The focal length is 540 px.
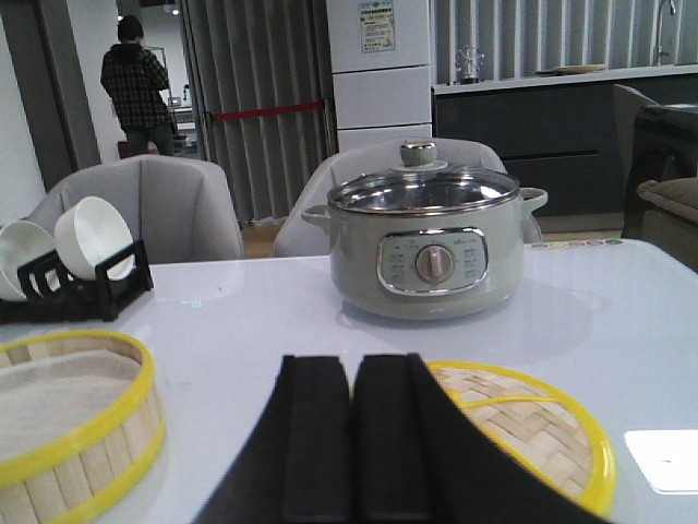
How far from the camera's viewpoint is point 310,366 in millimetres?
108

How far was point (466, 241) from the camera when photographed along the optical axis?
571mm

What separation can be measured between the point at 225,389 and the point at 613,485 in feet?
1.133

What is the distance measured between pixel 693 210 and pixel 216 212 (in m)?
1.171

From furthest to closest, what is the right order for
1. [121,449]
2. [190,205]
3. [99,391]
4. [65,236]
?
[190,205] → [65,236] → [99,391] → [121,449]

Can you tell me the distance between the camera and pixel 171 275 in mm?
877

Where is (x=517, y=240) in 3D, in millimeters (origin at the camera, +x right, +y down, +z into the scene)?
(200, -10, 626)

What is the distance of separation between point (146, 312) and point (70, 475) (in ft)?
1.249

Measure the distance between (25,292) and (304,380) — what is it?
755 millimetres

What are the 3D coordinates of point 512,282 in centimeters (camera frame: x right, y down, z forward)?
(19.3, 3.8, 62.4)

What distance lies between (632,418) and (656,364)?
9.8cm

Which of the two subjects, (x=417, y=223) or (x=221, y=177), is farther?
(x=221, y=177)

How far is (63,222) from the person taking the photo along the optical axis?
712 mm

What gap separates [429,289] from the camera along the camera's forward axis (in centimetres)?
57.8

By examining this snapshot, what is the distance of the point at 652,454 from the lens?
0.397m

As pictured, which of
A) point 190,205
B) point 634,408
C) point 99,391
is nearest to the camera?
point 634,408

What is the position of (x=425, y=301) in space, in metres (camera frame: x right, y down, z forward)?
(0.088, 0.057, 0.589)

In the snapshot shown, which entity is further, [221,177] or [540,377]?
[221,177]

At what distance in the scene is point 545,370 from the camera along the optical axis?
516 mm

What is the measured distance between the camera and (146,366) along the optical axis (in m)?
0.454

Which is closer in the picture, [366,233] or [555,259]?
[366,233]

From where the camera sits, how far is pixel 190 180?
1.047 meters
